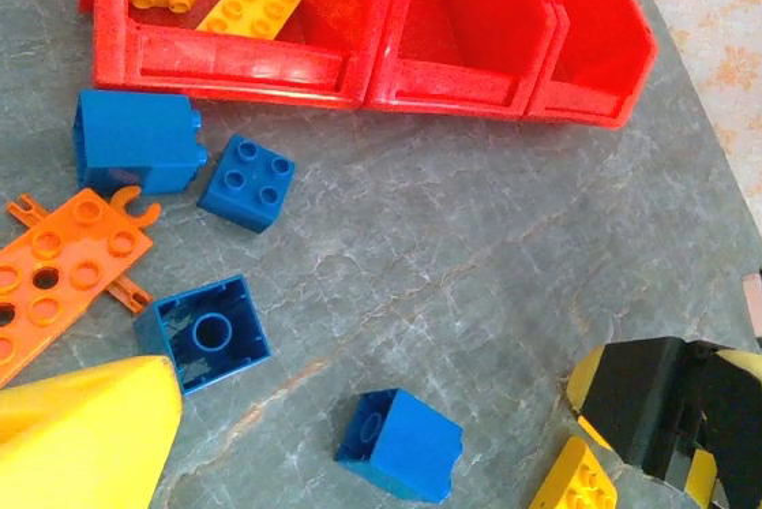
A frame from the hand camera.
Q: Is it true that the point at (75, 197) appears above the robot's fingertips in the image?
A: Yes.
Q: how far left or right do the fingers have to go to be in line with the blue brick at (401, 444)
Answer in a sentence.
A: The left-right offset of the blue brick at (401, 444) with respect to the end effector is 0.014 m to the left.
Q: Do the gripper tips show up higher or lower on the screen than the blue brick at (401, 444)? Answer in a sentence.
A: In the photo, the gripper tips appear higher than the blue brick at (401, 444).
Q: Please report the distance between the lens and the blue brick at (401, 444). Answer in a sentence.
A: From the viewpoint of this photo, the blue brick at (401, 444) is 0.217 m away.
